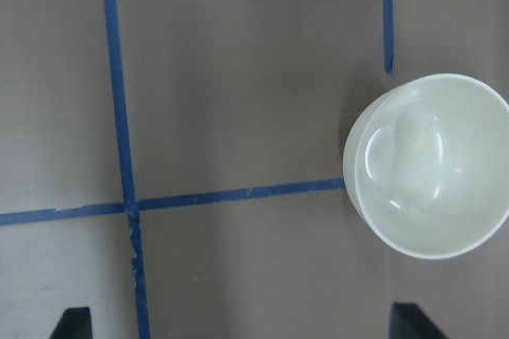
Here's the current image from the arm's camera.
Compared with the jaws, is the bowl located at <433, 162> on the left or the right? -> right
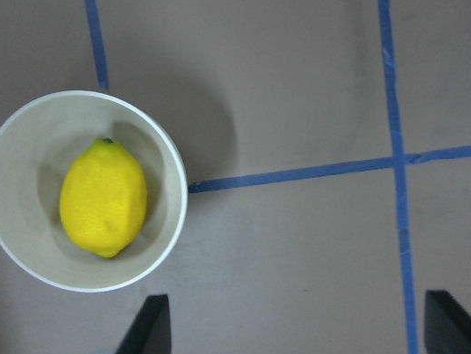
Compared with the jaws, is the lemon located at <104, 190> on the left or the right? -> left
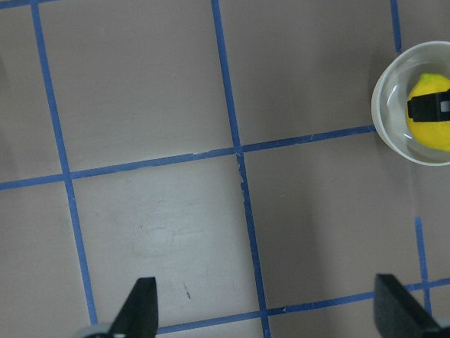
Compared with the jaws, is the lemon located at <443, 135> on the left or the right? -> right
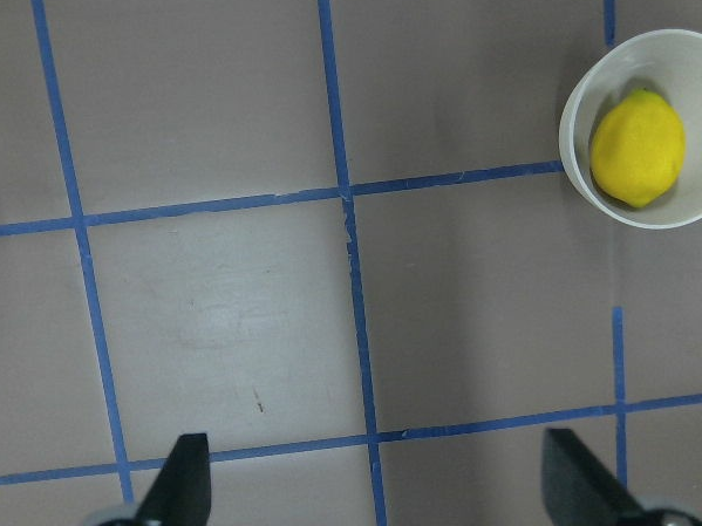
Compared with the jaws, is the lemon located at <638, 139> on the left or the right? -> right
